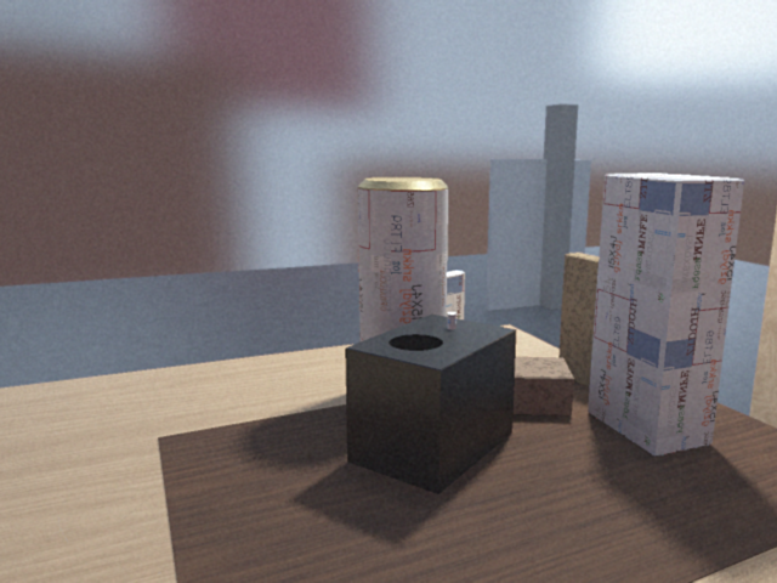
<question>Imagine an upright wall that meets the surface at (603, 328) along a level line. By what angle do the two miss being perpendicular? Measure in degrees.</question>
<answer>90</answer>
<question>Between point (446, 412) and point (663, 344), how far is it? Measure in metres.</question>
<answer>0.115</answer>
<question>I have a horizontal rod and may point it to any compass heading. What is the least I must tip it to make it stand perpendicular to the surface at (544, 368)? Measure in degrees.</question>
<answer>90</answer>
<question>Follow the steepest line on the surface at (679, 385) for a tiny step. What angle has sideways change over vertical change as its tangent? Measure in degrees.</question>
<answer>0</answer>
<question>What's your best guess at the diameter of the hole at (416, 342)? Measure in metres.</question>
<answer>0.027</answer>
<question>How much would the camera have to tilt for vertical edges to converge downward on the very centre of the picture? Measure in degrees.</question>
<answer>77</answer>
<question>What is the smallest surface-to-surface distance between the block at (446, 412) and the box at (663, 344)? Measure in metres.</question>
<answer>0.055</answer>
